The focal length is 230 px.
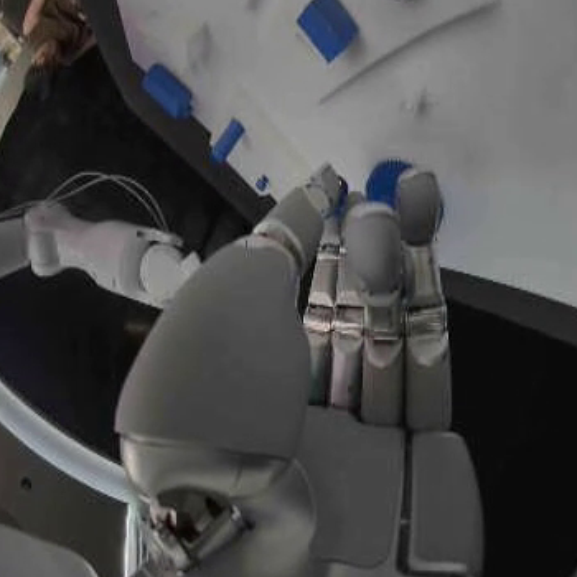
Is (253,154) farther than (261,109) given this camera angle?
Yes

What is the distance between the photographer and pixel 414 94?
7.9 cm

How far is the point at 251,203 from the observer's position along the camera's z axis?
1.683ft

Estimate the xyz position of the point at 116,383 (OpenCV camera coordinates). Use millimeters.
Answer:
(-1071, 488, 1115)

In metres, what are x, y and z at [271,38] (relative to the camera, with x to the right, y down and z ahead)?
(-0.010, -0.121, 0.102)

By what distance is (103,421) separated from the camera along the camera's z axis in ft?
3.630

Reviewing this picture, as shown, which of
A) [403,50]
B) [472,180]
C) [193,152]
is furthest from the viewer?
[193,152]

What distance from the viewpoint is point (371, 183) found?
0.152m

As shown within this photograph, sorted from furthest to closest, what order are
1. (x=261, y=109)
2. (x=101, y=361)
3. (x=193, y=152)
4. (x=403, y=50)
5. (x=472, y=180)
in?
1. (x=101, y=361)
2. (x=193, y=152)
3. (x=261, y=109)
4. (x=472, y=180)
5. (x=403, y=50)

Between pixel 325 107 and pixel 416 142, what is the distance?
6.3 cm

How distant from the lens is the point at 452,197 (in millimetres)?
120

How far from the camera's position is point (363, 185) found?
17.8cm

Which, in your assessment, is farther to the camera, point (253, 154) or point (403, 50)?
point (253, 154)

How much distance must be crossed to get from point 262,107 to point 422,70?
13.6 centimetres

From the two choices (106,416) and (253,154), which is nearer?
(253,154)

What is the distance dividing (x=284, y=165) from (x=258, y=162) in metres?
0.047

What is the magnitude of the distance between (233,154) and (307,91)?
0.173m

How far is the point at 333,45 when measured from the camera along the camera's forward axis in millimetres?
69

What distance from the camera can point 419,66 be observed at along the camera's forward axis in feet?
0.236

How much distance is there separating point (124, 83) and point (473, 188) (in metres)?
0.614

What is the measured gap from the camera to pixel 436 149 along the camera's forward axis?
10.2 cm

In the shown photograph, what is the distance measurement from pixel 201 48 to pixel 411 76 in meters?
0.161

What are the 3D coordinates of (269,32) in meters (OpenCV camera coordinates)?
(-0.011, -0.122, 0.098)
